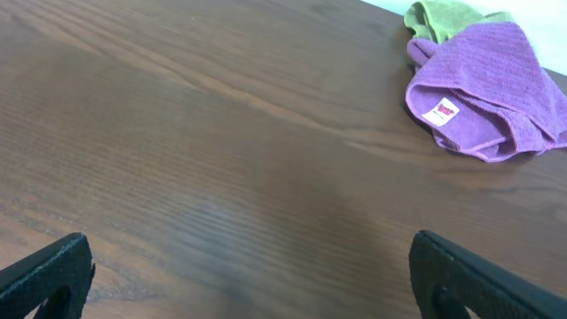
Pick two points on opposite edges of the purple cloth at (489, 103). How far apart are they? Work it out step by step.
True span ≈ 16.0 cm
Endpoints: (475, 24), (500, 160)
Apparent span = √((500 - 475)² + (160 - 24)²) = 138 px
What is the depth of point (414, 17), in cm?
52.4
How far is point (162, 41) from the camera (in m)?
0.35
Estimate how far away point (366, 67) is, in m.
0.42
